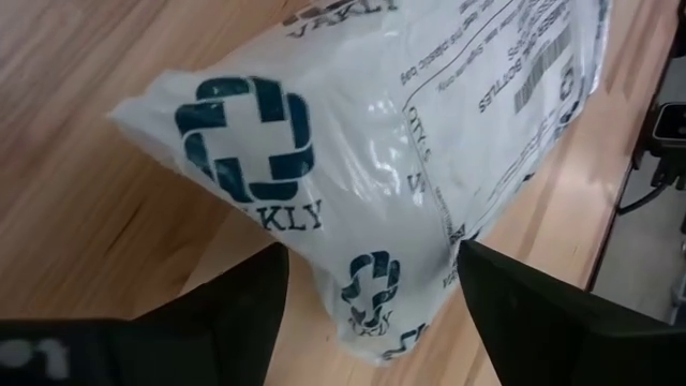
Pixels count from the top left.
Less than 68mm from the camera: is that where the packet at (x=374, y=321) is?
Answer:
no
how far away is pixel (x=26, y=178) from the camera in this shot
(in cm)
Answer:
7.6
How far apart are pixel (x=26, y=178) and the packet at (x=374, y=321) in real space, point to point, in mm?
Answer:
87
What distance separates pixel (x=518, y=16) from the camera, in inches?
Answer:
3.7
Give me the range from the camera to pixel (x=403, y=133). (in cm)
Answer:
7.6
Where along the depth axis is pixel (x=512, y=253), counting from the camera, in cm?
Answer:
21.9
